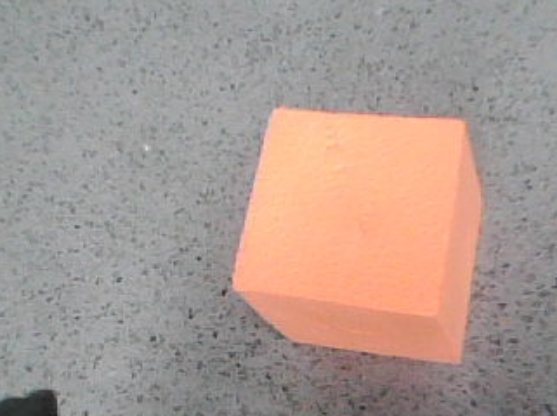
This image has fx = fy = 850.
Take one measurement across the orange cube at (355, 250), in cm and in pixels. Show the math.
Actual size ≈ 7.7 cm
Edge pixels: (343, 347), (374, 115)
Size in the image = sqrt((374 - 343)^2 + (347 - 115)^2) = 234 px
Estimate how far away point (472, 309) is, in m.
0.289
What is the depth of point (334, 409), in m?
0.287
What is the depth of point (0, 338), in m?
0.323
